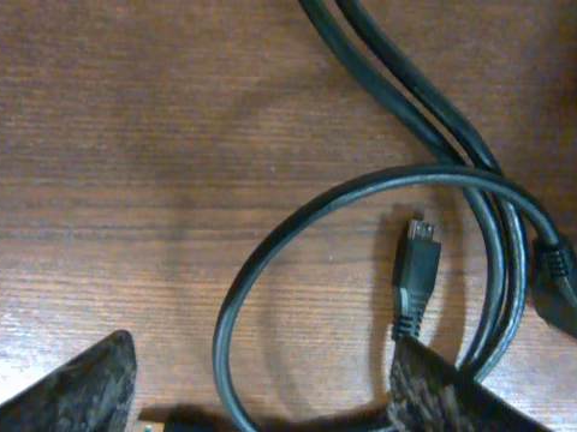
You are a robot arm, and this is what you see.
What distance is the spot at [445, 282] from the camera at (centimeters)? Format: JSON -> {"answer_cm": 15.3}
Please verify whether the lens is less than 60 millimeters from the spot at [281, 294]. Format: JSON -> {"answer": false}
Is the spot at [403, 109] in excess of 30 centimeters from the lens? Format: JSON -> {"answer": false}
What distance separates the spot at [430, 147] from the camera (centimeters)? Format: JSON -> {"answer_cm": 12.6}
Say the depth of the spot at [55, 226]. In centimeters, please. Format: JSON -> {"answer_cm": 13.7}
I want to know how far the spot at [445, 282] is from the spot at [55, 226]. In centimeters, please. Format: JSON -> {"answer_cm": 14.7}
